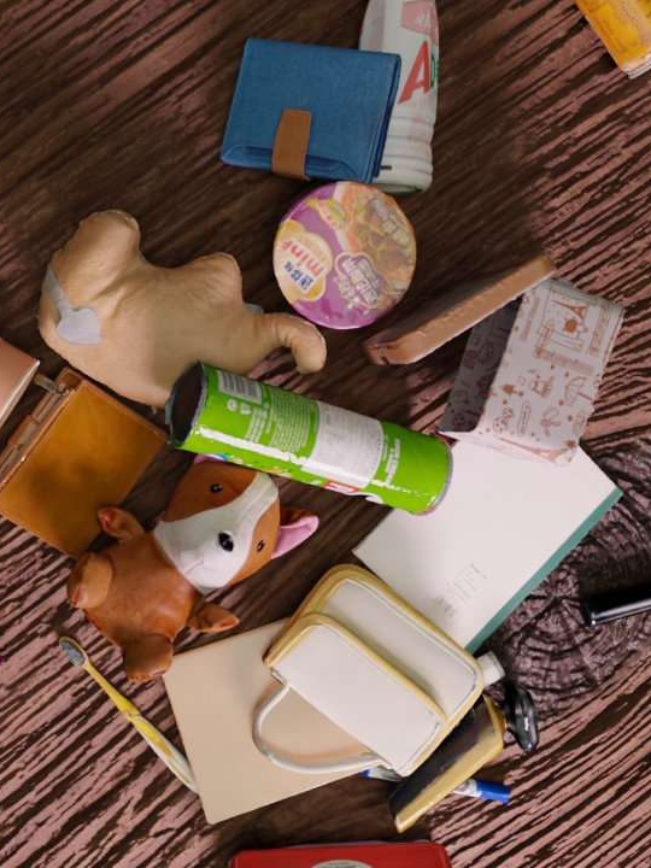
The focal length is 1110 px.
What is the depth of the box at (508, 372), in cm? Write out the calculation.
Edges: (365, 340), (590, 414)
Actual size parallel to the image plane ~ 18.7 cm
Size in pixels = sqrt((590 - 365)**2 + (414 - 340)**2) = 237 px
Distance from the camera = focal length * actual size / size in pixels = 1110 * 18.7 / 237 = 87.6 cm
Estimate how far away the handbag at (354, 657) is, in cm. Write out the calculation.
Edges: (407, 603), (275, 764)
Actual size parallel to the image plane ~ 17.6 cm
Size in pixels = sqrt((407 - 275)**2 + (764 - 603)**2) = 208 px
Distance from the camera = focal length * actual size / size in pixels = 1110 * 17.6 / 208 = 93.9 cm
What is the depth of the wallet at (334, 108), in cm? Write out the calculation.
Edges: (232, 96), (389, 123)
Actual size parallel to the image plane ~ 12.6 cm
Size in pixels = sqrt((389 - 232)**2 + (123 - 96)**2) = 159 px
Distance from the camera = focal length * actual size / size in pixels = 1110 * 12.6 / 159 = 88.0 cm
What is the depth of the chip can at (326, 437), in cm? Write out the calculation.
Edges: (169, 397), (449, 485)
Actual size parallel to the image plane ~ 23.5 cm
Size in pixels = sqrt((449 - 169)**2 + (485 - 397)**2) = 294 px
Distance from the camera = focal length * actual size / size in pixels = 1110 * 23.5 / 294 = 88.7 cm
